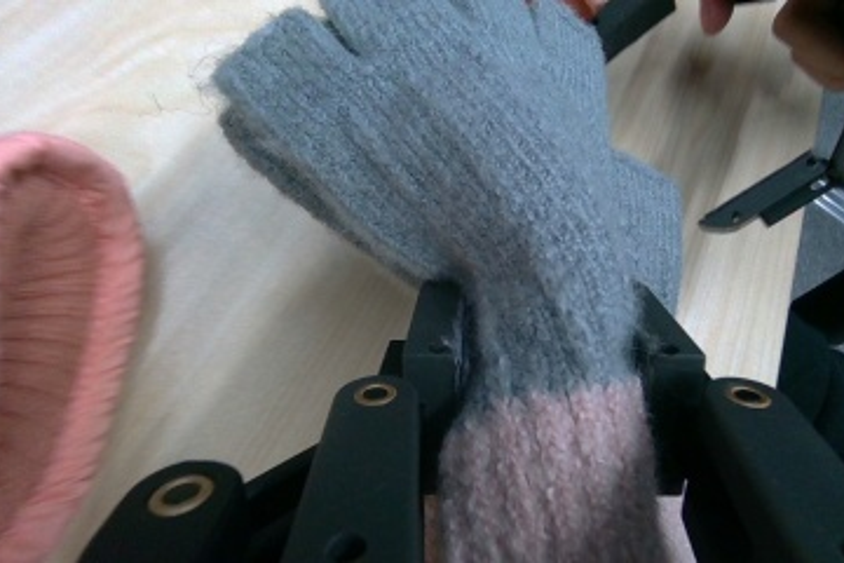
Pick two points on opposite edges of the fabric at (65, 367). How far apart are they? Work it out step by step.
Real size ≈ 8.3 cm
Opposite edges: (65, 141), (65, 526)
Size in pixels = 526 - 141 = 385 px
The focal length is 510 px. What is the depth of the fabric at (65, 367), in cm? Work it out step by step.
Distance = focal length * real size / size in pixels = 510 * 8.3 / 385 = 11.0 cm
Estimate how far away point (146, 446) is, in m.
0.127
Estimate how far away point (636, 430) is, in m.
0.077
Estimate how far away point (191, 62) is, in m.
0.166
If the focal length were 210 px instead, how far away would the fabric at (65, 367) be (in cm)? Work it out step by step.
Distance = focal length * real size / size in pixels = 210 * 8.3 / 385 = 4.5 cm
